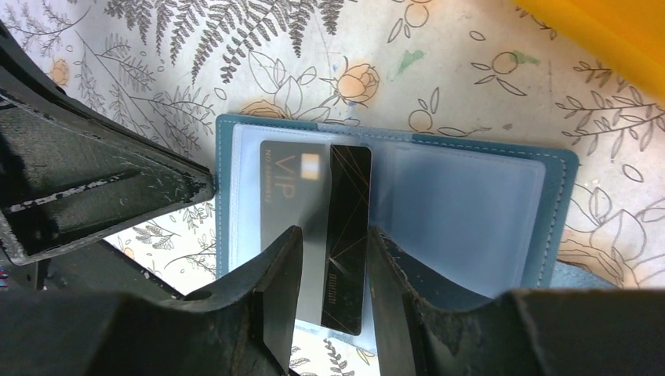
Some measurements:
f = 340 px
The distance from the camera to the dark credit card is 14.6 cm.
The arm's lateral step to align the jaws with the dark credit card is 0.7 cm to the right.
